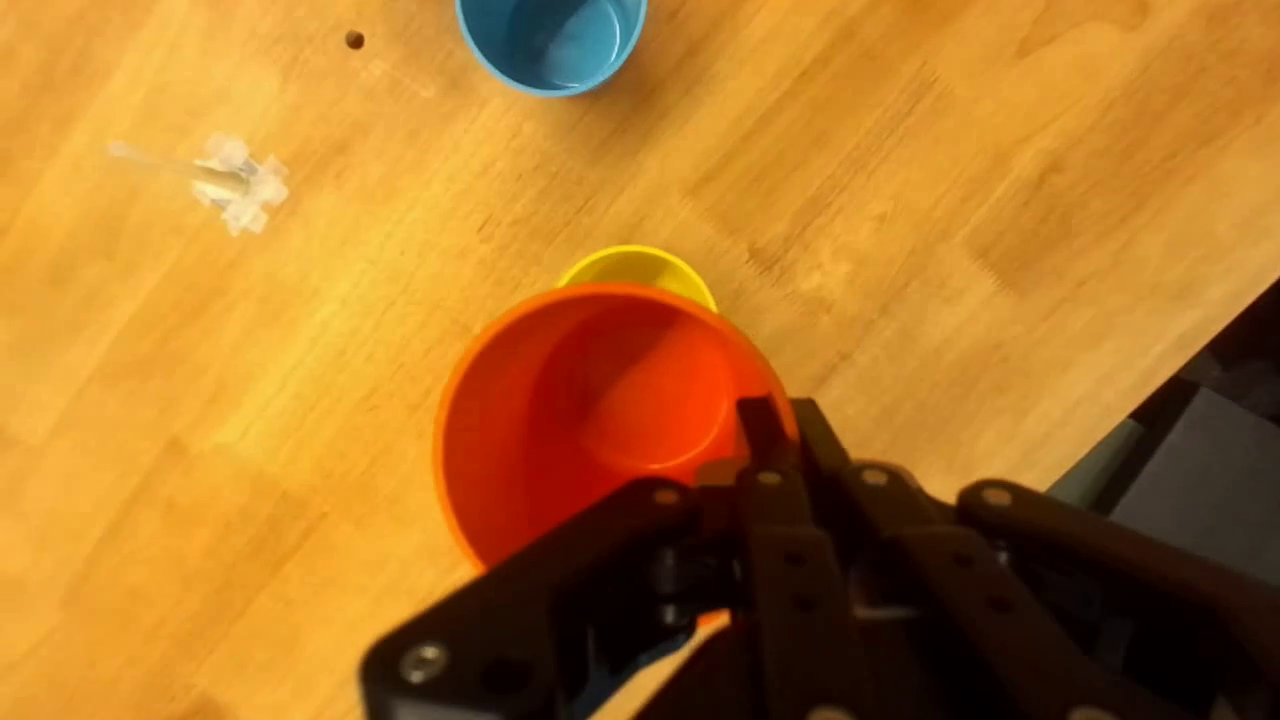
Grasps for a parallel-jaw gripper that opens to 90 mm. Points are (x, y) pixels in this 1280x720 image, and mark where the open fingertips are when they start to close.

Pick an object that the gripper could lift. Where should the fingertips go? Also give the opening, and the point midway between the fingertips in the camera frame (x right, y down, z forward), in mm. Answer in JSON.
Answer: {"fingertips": [[151, 201], [201, 138]], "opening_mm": 41, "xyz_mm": [-225, -93, 354]}

